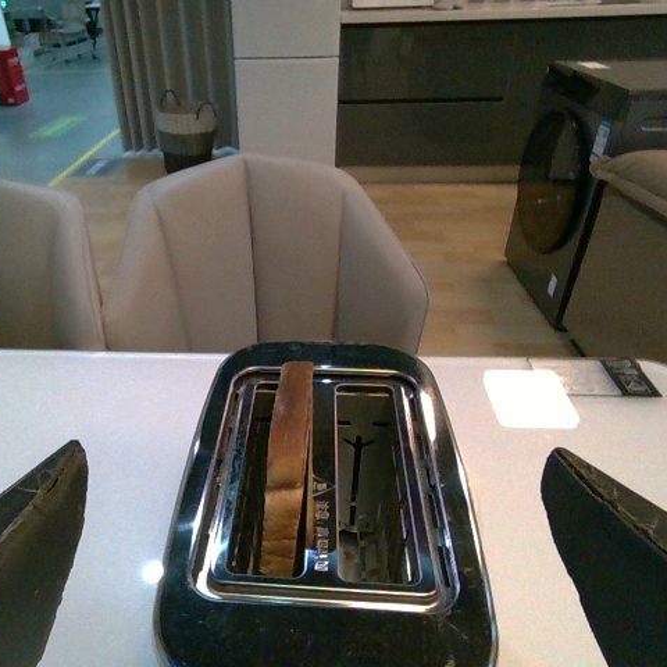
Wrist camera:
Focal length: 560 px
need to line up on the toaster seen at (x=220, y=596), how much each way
Left 3.0 centimeters, then down 15.3 centimeters.

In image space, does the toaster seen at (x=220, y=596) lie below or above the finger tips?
Below.

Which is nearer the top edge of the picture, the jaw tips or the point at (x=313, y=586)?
The jaw tips.

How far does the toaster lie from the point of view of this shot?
Approx. 24.6 centimeters.

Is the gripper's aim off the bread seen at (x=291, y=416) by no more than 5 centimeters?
No.

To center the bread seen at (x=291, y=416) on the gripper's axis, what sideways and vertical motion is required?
Right 0.4 centimeters, then down 11.3 centimeters.

